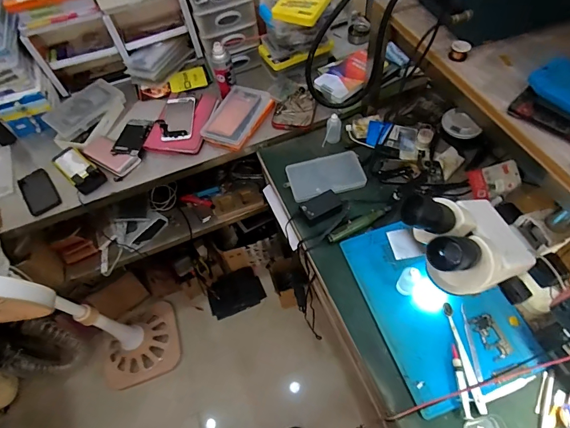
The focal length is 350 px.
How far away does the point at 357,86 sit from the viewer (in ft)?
2.93

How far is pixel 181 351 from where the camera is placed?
4.638ft

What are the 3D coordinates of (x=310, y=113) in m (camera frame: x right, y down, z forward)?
(0.068, -0.261, 0.922)

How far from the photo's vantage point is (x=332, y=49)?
99.9 cm

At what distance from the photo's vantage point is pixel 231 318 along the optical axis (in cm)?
145.2

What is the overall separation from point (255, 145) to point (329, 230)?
0.974 ft

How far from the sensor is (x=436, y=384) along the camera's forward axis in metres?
0.58

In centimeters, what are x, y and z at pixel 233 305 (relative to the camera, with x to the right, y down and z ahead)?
(-21.1, 37.7, 146.2)

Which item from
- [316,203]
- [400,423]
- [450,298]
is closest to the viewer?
[400,423]

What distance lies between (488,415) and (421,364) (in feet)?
0.39

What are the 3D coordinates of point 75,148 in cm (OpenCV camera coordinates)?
(-51.0, -16.0, 87.6)

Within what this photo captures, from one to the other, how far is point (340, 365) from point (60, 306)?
91.2cm

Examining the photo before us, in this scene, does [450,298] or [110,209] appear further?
[110,209]

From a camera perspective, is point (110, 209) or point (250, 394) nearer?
point (110, 209)

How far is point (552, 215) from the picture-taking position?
0.55 m

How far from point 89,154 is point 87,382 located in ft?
3.06

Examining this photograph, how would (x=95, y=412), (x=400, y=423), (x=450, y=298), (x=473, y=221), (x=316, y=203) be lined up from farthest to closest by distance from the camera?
1. (x=95, y=412)
2. (x=316, y=203)
3. (x=450, y=298)
4. (x=400, y=423)
5. (x=473, y=221)

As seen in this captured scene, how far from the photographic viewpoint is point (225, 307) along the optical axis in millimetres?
1464

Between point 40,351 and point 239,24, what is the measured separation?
49.46 inches

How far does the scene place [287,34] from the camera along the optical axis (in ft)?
2.90

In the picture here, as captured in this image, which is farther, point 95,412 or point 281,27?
point 95,412

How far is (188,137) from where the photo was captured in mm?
875

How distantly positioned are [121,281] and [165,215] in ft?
1.46
